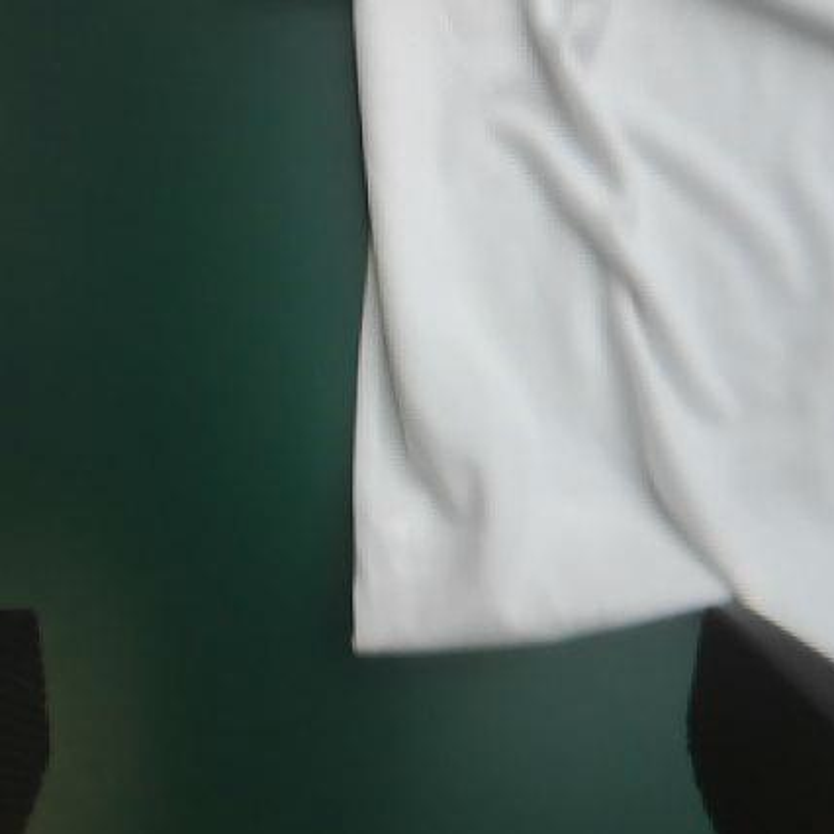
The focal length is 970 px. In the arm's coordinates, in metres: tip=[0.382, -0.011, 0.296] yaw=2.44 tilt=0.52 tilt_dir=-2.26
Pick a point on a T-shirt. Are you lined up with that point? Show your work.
T-shirt: at (680, 333)
Where the gripper would land: (379, 610)
Offset right in the image ≈ 0.109 m
Offset up in the image ≈ 0.093 m
Image right, in the arm's axes = (cos(yaw), sin(yaw)) = (cos(2.44), sin(2.44)) = (-0.764, 0.645)
Image up, in the arm's axes = (-sin(yaw), cos(yaw)) = (-0.645, -0.764)
Move = offset right × image right + offset up × image up = 0.109 × (-0.764, 0.645) + 0.093 × (-0.645, -0.764) = (-0.143, -0.001) m
Goal = tip + move = (0.382, -0.011) + (-0.143, -0.001) = (0.239, -0.012) m
Distance to move = √((-0.143)² + (-0.001)²) = 0.143 m
Lined up (within 0.02 m)? 0.143 ≥ 0.02, so no
